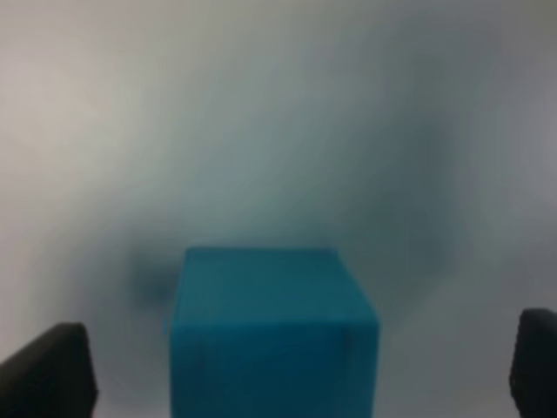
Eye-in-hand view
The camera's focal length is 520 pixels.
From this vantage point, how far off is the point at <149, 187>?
5.1 in
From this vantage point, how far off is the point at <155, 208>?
5.2 in
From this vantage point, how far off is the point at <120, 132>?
5.0 in
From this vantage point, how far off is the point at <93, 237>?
5.2 in
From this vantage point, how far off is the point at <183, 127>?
5.0 in
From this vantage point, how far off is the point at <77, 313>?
5.3 in
